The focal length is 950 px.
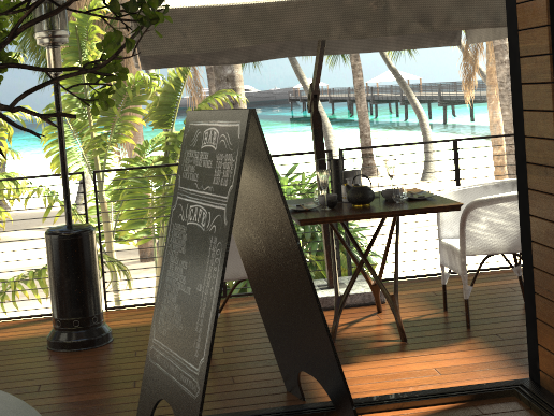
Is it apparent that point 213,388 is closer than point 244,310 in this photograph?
Yes

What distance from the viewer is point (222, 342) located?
566 cm

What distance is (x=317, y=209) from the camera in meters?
5.51

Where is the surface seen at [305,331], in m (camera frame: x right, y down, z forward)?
(0.12, 0.52, 4.12)

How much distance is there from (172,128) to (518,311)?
653 centimetres

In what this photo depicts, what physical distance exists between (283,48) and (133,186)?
20.1 ft

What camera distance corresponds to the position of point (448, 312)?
5.97 metres

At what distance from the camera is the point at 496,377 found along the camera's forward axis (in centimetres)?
465

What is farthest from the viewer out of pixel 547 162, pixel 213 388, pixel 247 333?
pixel 247 333

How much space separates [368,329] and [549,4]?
2.45 metres

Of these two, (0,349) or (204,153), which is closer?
(204,153)

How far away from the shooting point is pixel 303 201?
592cm

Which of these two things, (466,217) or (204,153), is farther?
(466,217)

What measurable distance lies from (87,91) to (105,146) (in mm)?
868

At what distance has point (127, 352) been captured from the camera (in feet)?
18.4

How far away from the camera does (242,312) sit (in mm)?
6373

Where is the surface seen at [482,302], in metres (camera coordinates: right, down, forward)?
(1.31, 0.60, 6.15)

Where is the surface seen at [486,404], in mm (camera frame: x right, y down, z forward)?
(926, 864, 4306)

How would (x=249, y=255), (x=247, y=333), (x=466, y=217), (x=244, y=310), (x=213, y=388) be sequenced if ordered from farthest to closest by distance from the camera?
(x=244, y=310) > (x=247, y=333) > (x=466, y=217) > (x=213, y=388) > (x=249, y=255)

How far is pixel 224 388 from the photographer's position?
15.7ft

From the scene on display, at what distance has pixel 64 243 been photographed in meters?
5.66

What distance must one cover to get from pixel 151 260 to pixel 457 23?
16520 millimetres

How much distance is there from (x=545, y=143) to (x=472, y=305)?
87.4 inches
